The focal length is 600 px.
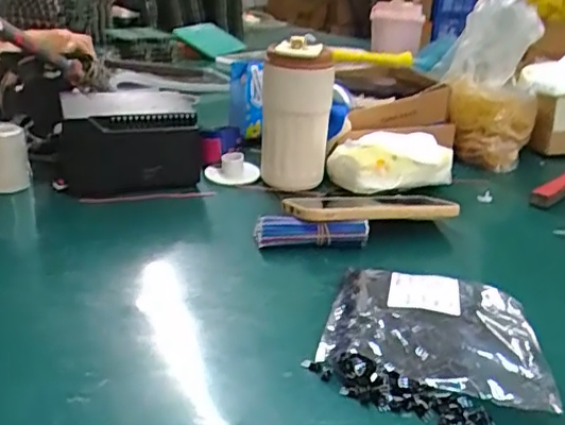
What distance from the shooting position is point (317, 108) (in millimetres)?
664

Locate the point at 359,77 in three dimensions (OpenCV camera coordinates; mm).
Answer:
(112, -197, 880)

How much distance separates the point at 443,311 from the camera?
0.43 m

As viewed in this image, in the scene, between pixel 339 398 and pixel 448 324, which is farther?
pixel 448 324

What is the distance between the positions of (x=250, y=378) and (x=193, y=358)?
4.3 cm

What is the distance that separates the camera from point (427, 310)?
43.0 centimetres

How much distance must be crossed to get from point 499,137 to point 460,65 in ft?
0.37

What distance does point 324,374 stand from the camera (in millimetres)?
394

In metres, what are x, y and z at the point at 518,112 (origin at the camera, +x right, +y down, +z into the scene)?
(0.313, -0.133, 0.801)

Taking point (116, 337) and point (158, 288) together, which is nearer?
point (116, 337)

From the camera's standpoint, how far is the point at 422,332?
416 mm

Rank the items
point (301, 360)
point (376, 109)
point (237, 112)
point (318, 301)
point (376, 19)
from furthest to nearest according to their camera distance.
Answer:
1. point (376, 19)
2. point (237, 112)
3. point (376, 109)
4. point (318, 301)
5. point (301, 360)

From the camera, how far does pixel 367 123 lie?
29.91 inches

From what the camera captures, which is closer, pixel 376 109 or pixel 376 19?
pixel 376 109

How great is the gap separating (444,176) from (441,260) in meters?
0.13

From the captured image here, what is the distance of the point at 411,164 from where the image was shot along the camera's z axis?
2.218 feet

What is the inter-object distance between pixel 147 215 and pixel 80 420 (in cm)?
28.4

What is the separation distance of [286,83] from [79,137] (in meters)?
0.23

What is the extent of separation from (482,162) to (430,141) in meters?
0.14

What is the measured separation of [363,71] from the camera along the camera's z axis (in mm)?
877

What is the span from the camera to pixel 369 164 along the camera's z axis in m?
0.66

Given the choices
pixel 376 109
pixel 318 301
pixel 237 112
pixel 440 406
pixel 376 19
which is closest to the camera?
pixel 440 406

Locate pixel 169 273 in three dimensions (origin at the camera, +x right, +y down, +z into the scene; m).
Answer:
(-0.095, 0.051, 0.509)
